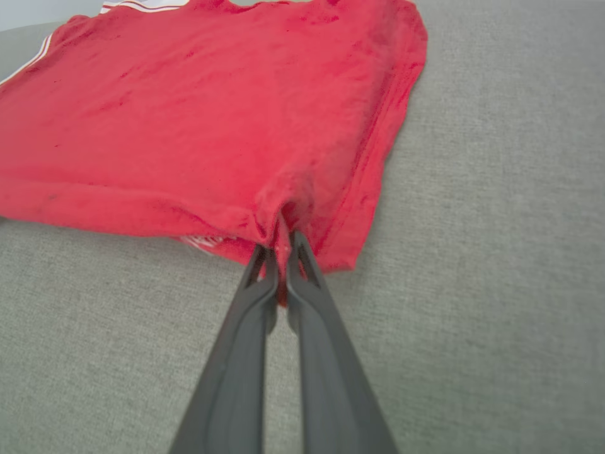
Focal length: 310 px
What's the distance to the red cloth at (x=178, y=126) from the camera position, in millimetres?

~225 mm

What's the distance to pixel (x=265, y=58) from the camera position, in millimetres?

~247 mm

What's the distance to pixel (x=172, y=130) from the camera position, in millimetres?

~224 mm

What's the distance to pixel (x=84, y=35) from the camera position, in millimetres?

~328 mm

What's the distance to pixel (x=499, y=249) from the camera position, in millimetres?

~166 mm

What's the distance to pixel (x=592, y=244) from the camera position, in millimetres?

~163 mm

